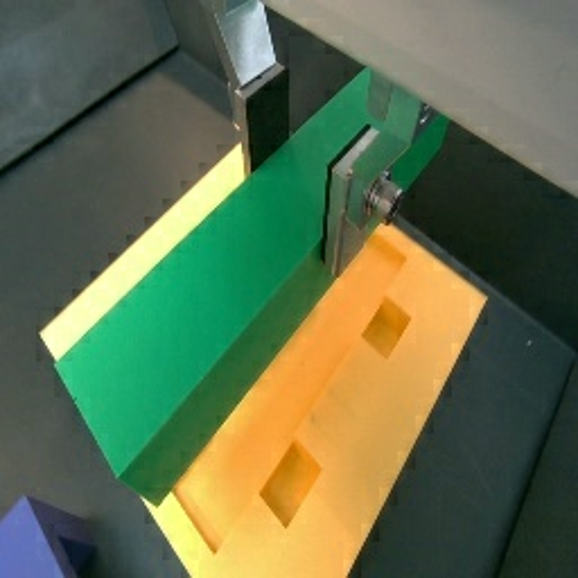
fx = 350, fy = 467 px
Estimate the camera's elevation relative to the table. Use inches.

about 10.7 inches

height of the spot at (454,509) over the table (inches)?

about 0.0 inches

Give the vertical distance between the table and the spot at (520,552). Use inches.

about 0.6 inches

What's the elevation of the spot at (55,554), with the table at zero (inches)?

about 2.5 inches

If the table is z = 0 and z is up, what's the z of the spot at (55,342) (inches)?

about 2.1 inches

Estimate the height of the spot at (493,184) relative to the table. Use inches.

about 2.9 inches

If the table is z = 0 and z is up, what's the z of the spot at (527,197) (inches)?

about 3.0 inches

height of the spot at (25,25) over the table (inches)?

about 2.6 inches

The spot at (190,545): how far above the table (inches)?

about 2.1 inches

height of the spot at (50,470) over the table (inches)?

about 0.0 inches

